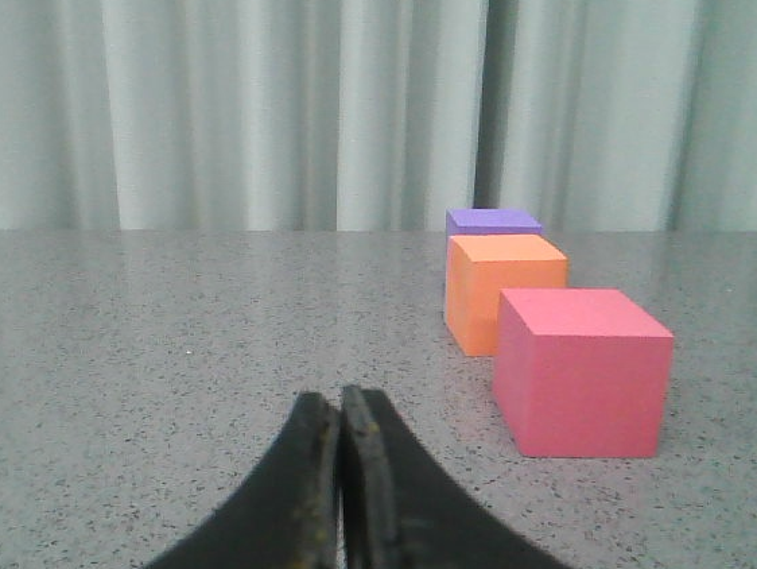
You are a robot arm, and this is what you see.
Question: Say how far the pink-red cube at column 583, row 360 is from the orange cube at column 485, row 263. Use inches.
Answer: about 4.4 in

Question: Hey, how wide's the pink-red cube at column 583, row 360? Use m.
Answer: about 0.081 m

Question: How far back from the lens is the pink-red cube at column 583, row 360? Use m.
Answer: about 0.285 m

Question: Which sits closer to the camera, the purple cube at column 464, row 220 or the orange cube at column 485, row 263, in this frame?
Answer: the orange cube

